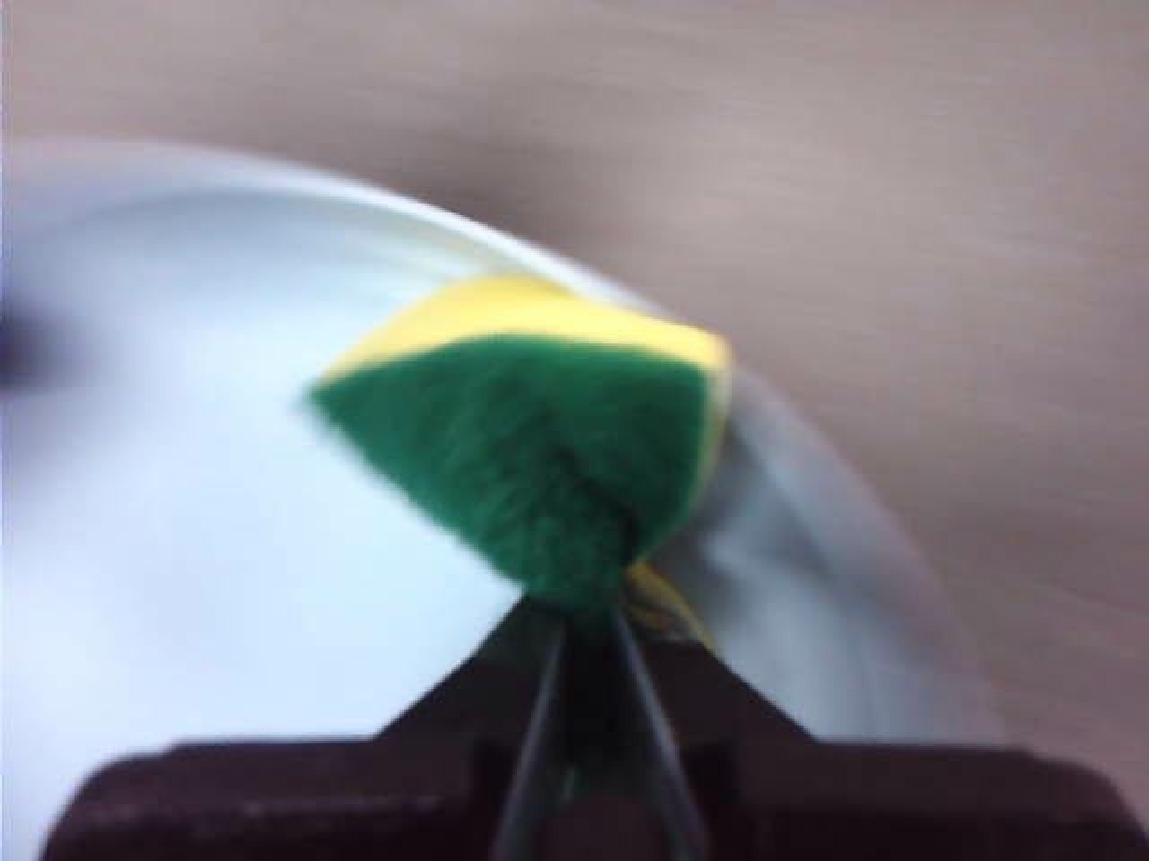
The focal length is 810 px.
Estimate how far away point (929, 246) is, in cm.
31.3
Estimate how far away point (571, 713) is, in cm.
11.7
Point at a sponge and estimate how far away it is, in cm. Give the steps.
Pixel: (544, 417)
Edges: (442, 522), (616, 308)
Size in pixels = sqrt((616 - 442)^2 + (522 - 308)^2) = 276 px
Physical size: about 4.5 cm
Depth = focal length * physical size / size in pixels = 810 * 4.5 / 276 = 13.2 cm
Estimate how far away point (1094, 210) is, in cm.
31.4
